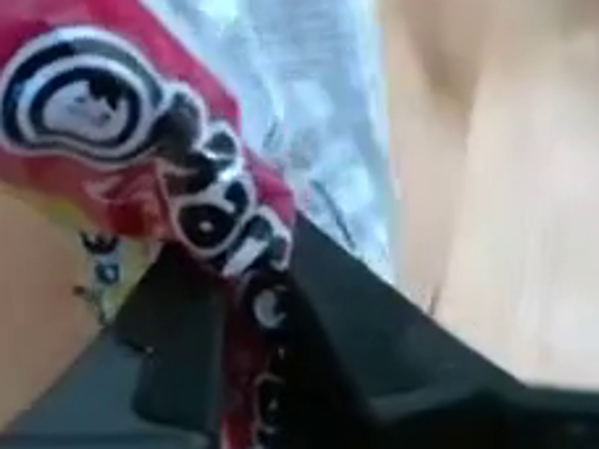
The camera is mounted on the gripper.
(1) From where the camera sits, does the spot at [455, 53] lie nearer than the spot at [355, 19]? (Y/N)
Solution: N
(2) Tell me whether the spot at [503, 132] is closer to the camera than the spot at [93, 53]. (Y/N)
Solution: N
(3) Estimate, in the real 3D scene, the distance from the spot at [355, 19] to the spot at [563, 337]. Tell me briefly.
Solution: The spot at [355, 19] and the spot at [563, 337] sit about 21.7 centimeters from each other.
